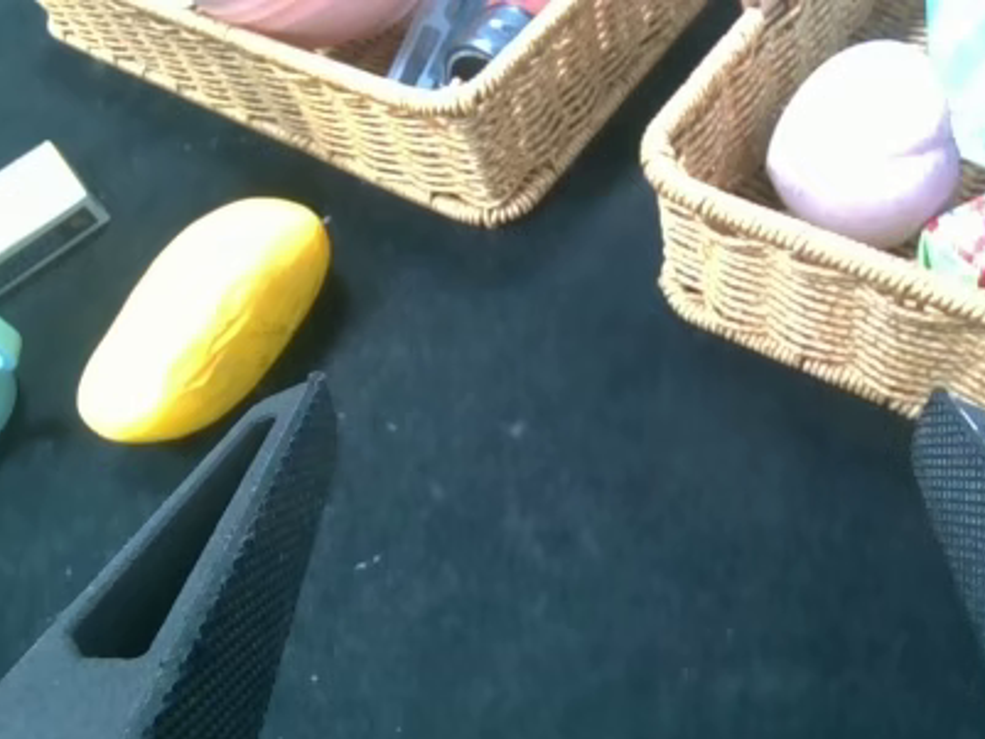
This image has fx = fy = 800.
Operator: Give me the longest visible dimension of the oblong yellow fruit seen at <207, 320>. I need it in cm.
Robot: 11.6 centimeters
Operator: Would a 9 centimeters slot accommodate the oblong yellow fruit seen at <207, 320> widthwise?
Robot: yes
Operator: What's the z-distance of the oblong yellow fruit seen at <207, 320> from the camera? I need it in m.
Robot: 0.302 meters
